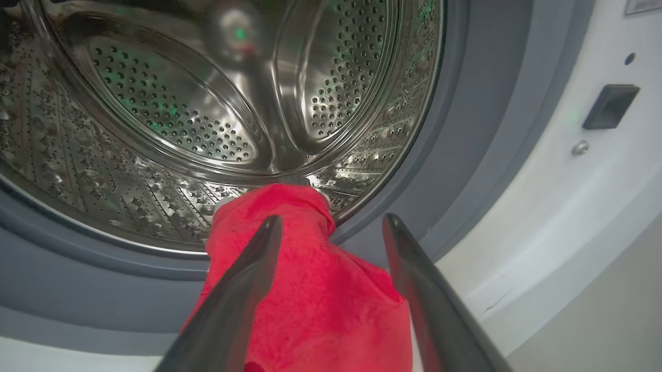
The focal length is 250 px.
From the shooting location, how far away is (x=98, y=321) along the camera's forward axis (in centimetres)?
16.6

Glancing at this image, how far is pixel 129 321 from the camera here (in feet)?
0.577

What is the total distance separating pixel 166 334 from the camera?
0.182 m

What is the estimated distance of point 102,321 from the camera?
167 mm

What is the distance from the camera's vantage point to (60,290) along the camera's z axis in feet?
0.560

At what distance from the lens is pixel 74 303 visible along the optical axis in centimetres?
16.9

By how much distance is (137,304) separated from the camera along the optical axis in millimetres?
190

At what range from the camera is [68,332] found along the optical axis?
15.5 centimetres
